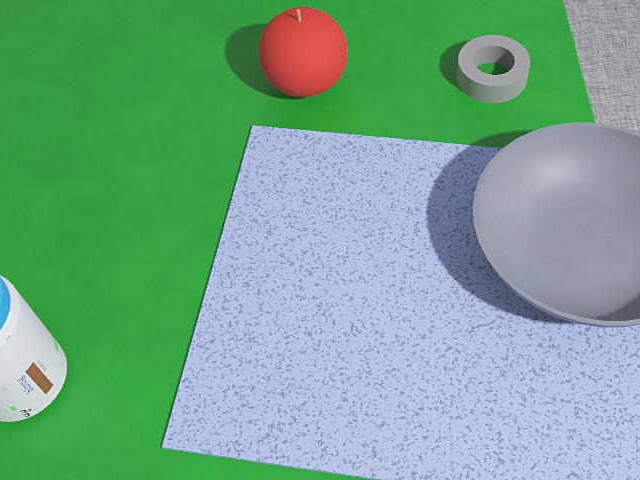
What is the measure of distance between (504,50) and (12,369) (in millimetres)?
429

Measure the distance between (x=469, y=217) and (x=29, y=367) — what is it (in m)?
0.306

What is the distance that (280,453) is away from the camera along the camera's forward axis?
19.31 inches

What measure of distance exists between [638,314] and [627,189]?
0.104 meters

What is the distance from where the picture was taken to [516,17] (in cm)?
68.3

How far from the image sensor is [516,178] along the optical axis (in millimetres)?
567

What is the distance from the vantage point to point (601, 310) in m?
0.516

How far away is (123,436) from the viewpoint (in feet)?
1.660

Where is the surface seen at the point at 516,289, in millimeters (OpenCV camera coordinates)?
(121, 30, 496)

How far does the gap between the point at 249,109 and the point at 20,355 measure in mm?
273

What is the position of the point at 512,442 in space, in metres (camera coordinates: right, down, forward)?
(0.115, 0.121, 0.484)

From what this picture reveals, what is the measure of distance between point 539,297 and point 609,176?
115 mm

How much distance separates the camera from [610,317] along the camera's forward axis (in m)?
0.507

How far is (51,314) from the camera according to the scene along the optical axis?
1.827 feet

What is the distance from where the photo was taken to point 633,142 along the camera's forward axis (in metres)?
0.558

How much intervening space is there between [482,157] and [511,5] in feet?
0.562

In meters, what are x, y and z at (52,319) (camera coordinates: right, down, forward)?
(-0.182, 0.054, 0.555)

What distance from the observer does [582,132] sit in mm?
565
